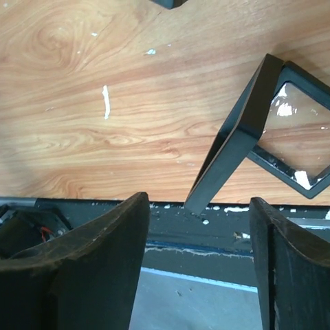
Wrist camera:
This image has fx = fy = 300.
How distant is the open black frame box located at x=296, y=134 from the gripper fingertips?
=> The fingertips are 8.2 centimeters from the open black frame box located at x=296, y=134.
